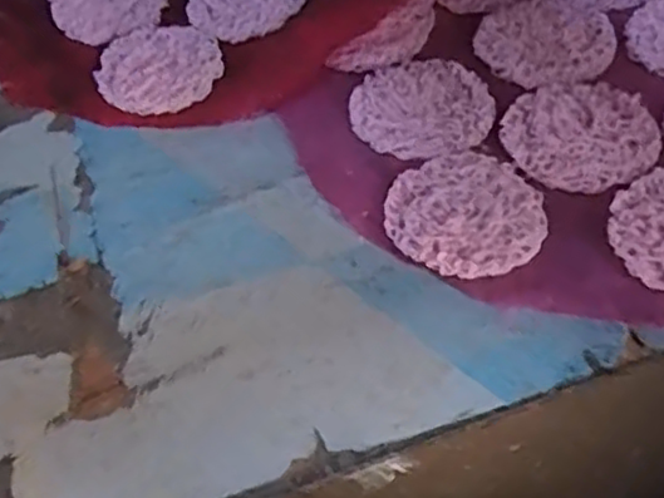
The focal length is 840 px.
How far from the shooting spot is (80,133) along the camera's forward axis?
50.7cm

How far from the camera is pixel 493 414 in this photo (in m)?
0.365

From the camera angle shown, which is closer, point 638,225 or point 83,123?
point 638,225

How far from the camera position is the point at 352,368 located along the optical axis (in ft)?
1.250

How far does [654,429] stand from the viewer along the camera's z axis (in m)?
0.438

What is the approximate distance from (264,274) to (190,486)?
11.7 cm

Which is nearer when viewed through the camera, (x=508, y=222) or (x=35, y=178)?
(x=508, y=222)

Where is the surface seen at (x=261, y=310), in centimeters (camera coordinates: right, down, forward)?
(-3.4, 3.0, 40.8)

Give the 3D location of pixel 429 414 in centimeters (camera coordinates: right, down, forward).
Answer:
(4.3, 7.2, 36.4)

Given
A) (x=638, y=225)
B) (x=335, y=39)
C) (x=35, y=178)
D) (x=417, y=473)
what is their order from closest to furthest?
(x=417, y=473) → (x=638, y=225) → (x=35, y=178) → (x=335, y=39)

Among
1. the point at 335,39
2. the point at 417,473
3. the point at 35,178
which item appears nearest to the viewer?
the point at 417,473

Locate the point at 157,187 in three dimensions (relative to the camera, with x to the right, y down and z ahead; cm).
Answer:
(-9.7, -3.4, 46.2)

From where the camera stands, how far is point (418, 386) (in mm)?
372

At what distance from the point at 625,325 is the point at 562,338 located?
2.9 cm

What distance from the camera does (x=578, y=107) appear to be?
1.535 feet

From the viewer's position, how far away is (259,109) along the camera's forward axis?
50.7 cm

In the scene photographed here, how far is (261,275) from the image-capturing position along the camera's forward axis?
0.423 meters

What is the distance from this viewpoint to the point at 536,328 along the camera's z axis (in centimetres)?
38.7

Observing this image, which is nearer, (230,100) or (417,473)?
(417,473)

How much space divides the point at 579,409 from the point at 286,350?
13.6 centimetres

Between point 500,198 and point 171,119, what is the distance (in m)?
0.204

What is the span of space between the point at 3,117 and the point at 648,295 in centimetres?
39.2

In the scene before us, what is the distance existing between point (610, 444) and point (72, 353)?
0.277m
